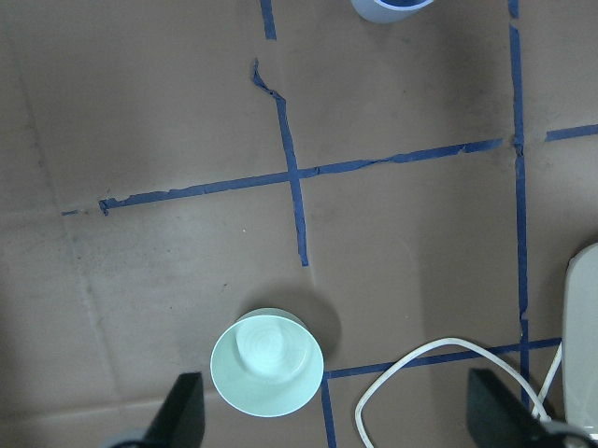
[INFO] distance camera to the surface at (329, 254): 18.6 in
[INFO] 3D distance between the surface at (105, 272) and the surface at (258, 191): 7.5 in
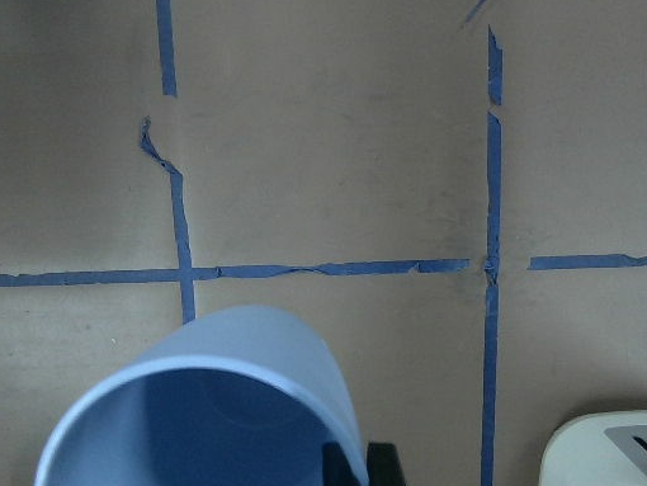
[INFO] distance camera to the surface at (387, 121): 17.0 in
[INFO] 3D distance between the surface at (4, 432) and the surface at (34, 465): 1.5 in
